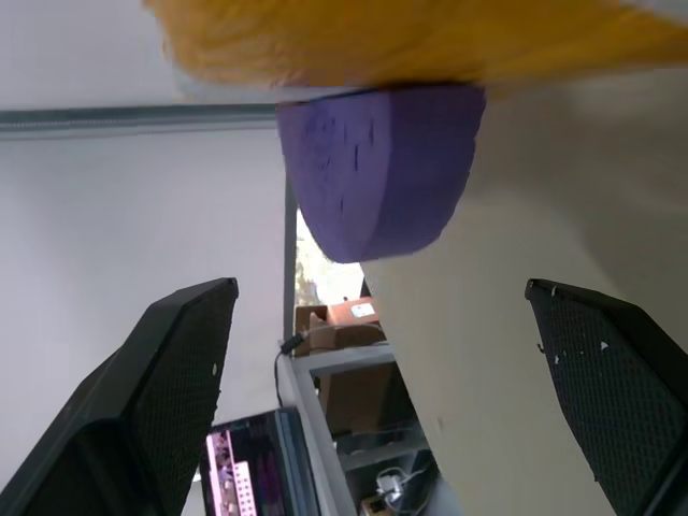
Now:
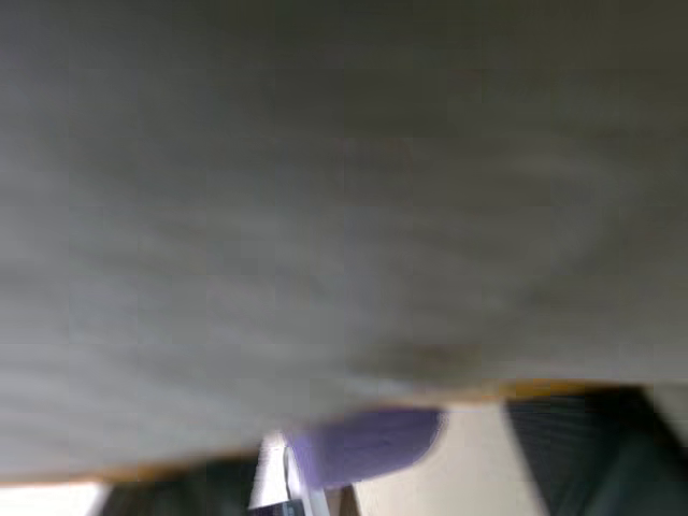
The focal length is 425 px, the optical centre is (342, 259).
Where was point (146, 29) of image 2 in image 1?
out of view
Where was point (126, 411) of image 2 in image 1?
out of view
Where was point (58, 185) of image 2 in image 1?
out of view
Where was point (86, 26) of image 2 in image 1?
out of view
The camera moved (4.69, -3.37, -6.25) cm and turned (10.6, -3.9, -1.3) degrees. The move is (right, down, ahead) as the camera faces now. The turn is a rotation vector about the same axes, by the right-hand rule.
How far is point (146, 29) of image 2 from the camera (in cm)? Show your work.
Match in image 1: out of view, so can't triangulate
Depth ≈ 2.7 cm
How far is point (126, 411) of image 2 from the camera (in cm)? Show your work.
Match in image 1: out of view, so can't triangulate
Depth ≈ 5.6 cm
